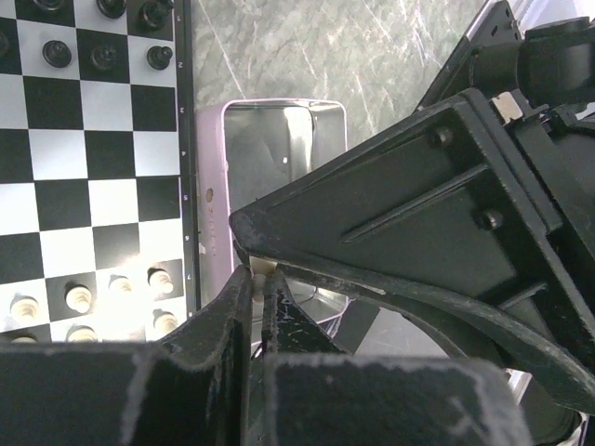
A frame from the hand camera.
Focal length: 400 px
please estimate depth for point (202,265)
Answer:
12.9 inches.
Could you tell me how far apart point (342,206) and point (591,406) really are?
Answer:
3.7 inches.
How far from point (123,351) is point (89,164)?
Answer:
10.4 inches.
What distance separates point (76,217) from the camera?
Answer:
10.3 inches.
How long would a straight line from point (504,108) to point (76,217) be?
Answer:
10.0 inches.
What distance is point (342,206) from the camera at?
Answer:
5.2 inches.
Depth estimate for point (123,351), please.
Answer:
1.3 inches.
